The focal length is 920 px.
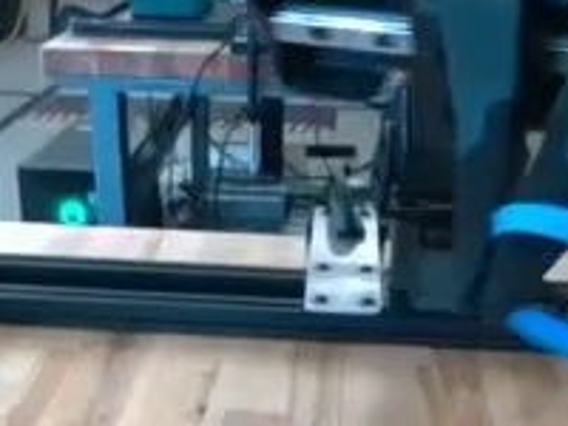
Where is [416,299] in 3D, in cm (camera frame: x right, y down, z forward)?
(8.7, 5.7, 59.9)

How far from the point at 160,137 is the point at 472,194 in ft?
6.378

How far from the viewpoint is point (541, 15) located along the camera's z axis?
246mm

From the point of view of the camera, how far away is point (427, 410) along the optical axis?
516mm

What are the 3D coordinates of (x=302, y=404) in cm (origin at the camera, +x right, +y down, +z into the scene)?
(1.1, 11.0, 51.8)

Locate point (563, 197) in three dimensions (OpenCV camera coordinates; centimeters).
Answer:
(6.6, -0.3, 21.6)

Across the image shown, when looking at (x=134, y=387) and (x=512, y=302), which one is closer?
(x=512, y=302)

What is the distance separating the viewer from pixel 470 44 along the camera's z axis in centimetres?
23.4

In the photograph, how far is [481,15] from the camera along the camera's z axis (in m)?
0.233

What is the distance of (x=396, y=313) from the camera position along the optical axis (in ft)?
1.944

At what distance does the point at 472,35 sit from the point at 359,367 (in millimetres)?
357

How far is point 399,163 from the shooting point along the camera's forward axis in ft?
1.842

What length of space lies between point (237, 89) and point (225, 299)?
107.1cm

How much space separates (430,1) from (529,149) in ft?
0.146

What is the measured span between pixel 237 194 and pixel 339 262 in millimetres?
1818

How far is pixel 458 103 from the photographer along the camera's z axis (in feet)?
0.767

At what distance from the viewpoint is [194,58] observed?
64.34 inches

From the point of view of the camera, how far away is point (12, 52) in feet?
18.710

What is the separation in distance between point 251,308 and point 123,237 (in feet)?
0.596
